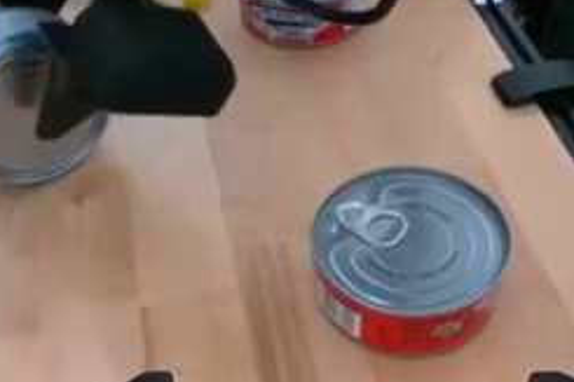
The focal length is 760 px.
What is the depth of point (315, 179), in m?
0.402
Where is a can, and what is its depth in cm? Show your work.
Position in the image: (408, 228)
Endpoints: (315, 260), (507, 260)
Span in the image = 507 - 315 = 192 px
Physical span ≈ 8.1 cm
Distance from the camera = focal length · physical span / span in the image = 760 · 8.1 / 192 = 32.1 cm
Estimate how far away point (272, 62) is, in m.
0.468
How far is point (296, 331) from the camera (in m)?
0.341
